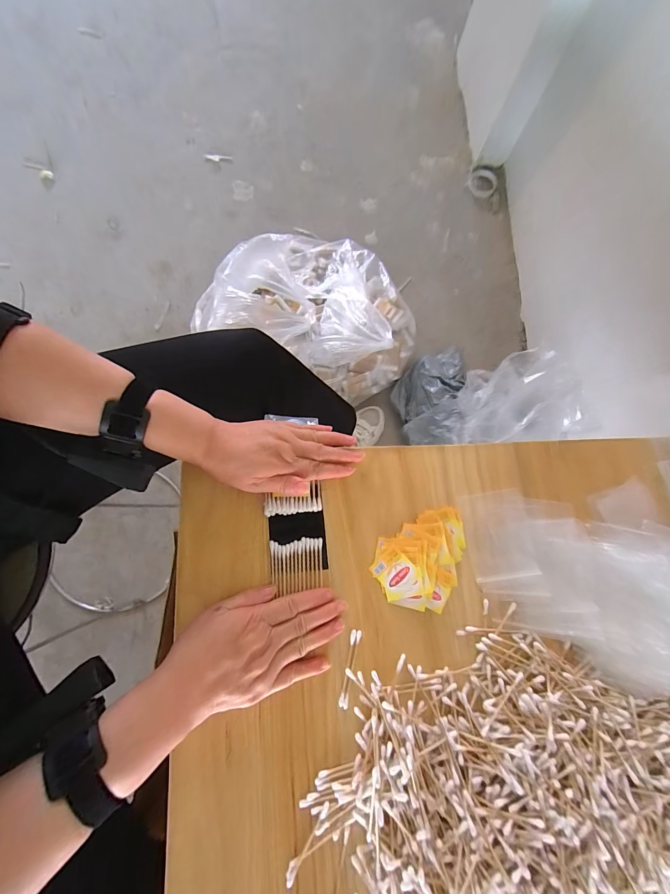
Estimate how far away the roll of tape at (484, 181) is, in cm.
112.7
